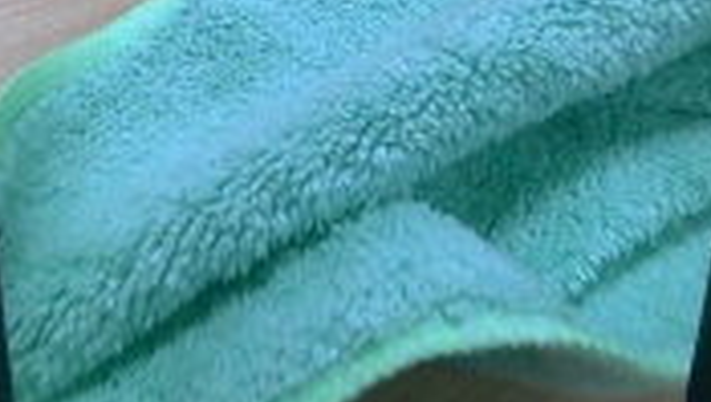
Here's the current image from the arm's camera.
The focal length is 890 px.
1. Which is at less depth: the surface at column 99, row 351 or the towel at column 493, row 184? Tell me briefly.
Closer: the surface at column 99, row 351
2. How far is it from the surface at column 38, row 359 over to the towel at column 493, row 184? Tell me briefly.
Around 87 mm.
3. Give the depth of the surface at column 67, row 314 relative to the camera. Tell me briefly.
129 mm.
